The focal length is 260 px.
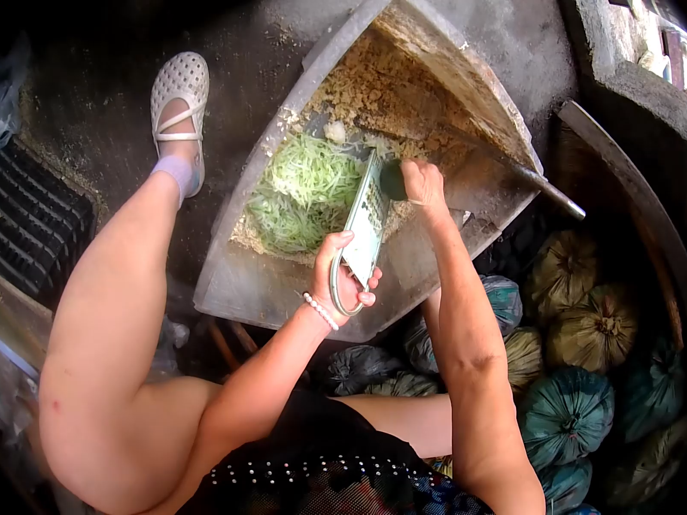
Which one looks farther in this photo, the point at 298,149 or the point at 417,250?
the point at 417,250

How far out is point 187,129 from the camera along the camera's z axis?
281 millimetres

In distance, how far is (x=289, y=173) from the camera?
1.272 ft

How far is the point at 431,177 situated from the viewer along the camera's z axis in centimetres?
33.6

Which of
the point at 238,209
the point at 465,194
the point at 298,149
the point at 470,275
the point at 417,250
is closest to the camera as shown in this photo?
the point at 238,209

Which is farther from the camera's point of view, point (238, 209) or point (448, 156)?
point (448, 156)

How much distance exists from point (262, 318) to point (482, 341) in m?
0.340

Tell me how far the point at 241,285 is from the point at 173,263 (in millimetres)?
229

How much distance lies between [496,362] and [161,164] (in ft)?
1.539

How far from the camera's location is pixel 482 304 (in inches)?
11.29

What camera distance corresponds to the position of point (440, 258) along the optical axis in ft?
1.083

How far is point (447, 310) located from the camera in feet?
1.013

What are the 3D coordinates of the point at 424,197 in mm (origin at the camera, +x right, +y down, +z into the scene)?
(107, -79, 331)

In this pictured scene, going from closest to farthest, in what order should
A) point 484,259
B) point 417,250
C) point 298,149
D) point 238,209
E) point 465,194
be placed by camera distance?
point 238,209, point 298,149, point 465,194, point 417,250, point 484,259

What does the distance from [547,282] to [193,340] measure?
1.195 m

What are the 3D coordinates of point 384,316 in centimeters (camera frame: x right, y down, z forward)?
(8.2, 11.9, 51.9)

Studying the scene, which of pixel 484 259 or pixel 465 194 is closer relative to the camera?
pixel 465 194

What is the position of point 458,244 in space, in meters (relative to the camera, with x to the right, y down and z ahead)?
(0.148, -0.016, 0.318)

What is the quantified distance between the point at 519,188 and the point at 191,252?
0.642m

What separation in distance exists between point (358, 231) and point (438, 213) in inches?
4.35

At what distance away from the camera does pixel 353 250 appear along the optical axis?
338mm

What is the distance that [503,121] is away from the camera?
0.255m

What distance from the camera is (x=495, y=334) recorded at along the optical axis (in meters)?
0.268
